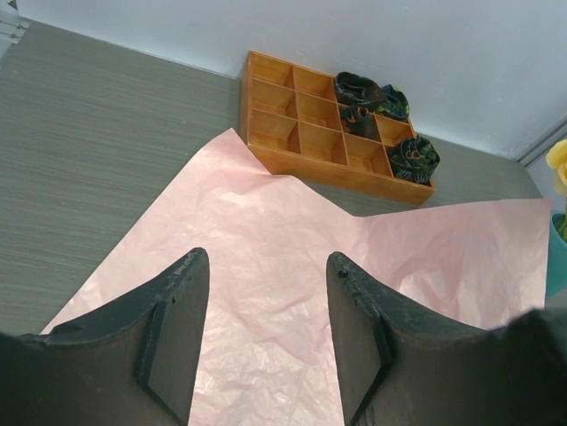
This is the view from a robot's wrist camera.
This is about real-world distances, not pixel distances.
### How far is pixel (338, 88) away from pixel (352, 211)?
about 25.0 cm

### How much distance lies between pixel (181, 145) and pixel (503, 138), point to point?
about 76.9 cm

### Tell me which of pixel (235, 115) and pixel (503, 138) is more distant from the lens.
pixel (503, 138)

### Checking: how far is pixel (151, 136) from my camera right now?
about 56.4 cm

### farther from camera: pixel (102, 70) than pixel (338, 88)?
no

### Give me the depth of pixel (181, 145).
about 57.5 cm

